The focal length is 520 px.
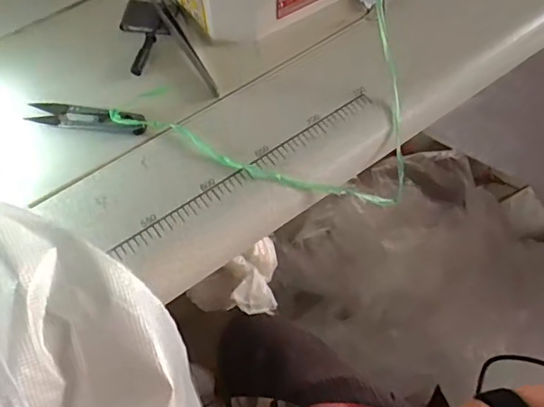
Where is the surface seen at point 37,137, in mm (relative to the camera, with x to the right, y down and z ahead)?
(-180, -51, 396)

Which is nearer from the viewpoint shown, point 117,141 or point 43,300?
point 43,300

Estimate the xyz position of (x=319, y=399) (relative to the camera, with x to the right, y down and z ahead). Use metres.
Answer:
(0.043, 0.178, 0.468)

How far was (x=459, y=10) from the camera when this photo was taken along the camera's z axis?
482mm

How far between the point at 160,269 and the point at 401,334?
21.33 inches

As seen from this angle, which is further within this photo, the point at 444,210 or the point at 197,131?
the point at 444,210

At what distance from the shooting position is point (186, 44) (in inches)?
17.24

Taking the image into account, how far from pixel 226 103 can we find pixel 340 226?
48.7 centimetres

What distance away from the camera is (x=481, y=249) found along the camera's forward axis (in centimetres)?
77.9

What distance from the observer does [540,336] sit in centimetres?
72.7

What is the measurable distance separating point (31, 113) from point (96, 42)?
0.288 ft

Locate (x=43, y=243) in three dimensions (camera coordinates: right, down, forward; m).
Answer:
(-0.147, 0.026, 0.332)

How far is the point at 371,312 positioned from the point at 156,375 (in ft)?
1.789

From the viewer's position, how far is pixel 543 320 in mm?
729

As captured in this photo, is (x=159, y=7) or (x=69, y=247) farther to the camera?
(x=159, y=7)

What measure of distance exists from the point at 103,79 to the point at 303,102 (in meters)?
0.170

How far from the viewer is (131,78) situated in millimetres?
431

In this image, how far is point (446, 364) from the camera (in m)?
0.754

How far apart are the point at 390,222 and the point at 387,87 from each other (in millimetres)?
432

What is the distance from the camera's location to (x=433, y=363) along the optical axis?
764 mm

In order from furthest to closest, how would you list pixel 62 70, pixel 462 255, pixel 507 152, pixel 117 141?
1. pixel 462 255
2. pixel 507 152
3. pixel 62 70
4. pixel 117 141

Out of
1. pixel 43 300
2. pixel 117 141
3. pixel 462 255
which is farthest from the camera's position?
pixel 462 255

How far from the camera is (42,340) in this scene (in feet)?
1.063
